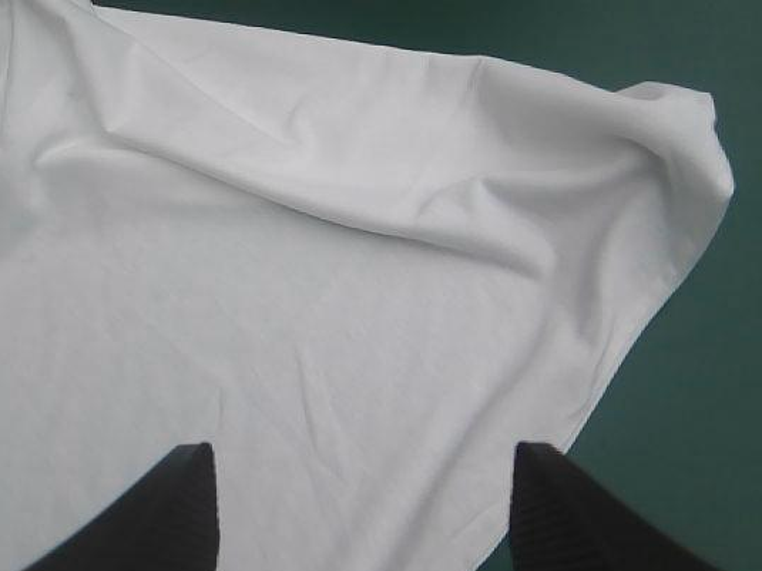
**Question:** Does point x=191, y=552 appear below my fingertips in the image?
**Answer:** yes

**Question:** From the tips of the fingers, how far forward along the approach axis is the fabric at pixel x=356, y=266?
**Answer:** 26.7 cm

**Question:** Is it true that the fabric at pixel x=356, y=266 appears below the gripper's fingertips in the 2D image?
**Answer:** no

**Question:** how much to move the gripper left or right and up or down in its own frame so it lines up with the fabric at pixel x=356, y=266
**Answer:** right 0.1 cm; down 4.2 cm

